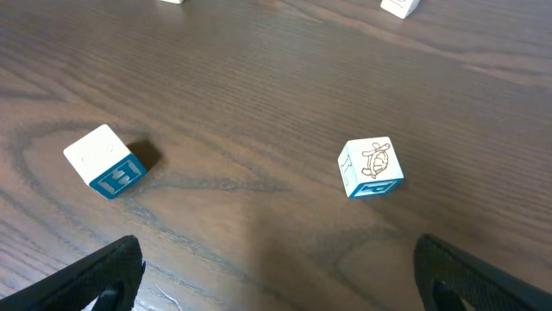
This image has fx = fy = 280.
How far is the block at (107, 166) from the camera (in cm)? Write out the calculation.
Physical span: about 4.1 cm
Opposite edges: (85, 136), (124, 188)
Apparent span = sqrt((124 - 85)^2 + (188 - 136)^2) = 65 px
Distance = focal length * physical span / apparent span = 280 * 4.1 / 65 = 17.7 cm
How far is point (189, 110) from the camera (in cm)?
22.3
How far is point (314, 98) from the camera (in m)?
0.234
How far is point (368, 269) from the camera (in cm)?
17.4
